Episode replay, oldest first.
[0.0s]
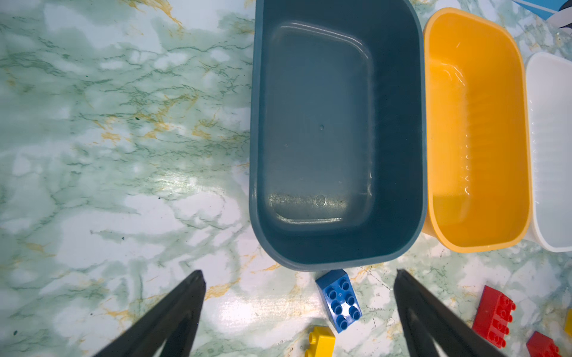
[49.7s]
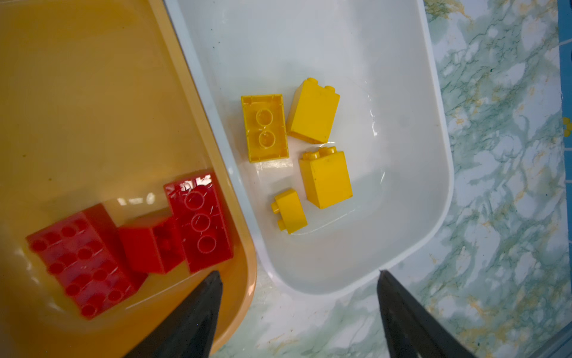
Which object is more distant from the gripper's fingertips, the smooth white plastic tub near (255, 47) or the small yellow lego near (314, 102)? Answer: The smooth white plastic tub.
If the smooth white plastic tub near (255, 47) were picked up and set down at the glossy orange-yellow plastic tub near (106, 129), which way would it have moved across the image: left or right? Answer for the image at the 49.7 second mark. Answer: Left.
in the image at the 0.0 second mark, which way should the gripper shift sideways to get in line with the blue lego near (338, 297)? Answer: Right.
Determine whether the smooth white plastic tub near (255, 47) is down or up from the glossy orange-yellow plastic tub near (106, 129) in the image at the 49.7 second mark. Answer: Up.
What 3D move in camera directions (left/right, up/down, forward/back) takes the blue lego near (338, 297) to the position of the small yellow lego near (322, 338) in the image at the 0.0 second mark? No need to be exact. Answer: 17 millimetres to the left, 38 millimetres down, 4 millimetres back.
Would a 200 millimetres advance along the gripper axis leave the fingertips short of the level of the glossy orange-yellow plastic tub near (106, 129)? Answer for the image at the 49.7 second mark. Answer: No.
